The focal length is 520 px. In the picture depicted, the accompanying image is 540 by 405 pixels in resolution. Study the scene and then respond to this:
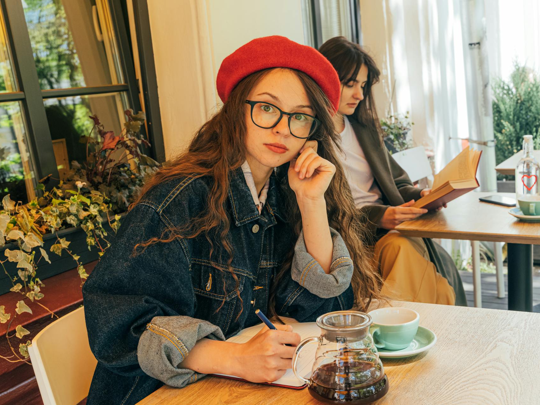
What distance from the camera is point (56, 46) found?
2054 mm

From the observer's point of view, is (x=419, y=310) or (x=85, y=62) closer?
(x=419, y=310)

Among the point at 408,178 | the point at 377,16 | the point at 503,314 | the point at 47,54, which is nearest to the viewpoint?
the point at 503,314

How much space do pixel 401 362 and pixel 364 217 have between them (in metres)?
1.62

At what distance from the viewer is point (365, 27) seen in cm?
425

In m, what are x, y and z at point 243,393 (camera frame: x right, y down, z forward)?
(-0.05, 0.34, 0.91)

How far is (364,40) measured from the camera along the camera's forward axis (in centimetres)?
430

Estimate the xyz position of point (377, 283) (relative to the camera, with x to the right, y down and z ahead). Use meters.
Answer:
(0.33, 0.25, 1.59)

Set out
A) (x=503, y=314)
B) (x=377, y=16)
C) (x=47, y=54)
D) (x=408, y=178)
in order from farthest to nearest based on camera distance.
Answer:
(x=377, y=16) > (x=408, y=178) > (x=47, y=54) > (x=503, y=314)

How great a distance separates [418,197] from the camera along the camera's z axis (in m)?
2.83

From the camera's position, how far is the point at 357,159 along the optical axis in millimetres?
2805

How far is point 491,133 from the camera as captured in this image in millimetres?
4348

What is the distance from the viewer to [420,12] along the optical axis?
418 centimetres

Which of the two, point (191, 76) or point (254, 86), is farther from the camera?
point (191, 76)

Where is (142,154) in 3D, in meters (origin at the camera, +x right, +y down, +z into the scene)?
(-0.51, -0.19, 2.08)

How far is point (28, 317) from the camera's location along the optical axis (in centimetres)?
155

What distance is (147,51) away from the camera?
2.34 metres

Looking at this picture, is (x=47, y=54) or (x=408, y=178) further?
(x=408, y=178)

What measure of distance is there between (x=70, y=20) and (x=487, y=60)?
3403 mm

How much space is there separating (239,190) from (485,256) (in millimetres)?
4081

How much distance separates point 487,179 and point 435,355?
3.85 metres

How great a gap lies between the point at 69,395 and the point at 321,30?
10.5 feet

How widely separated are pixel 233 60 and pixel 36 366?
86 cm
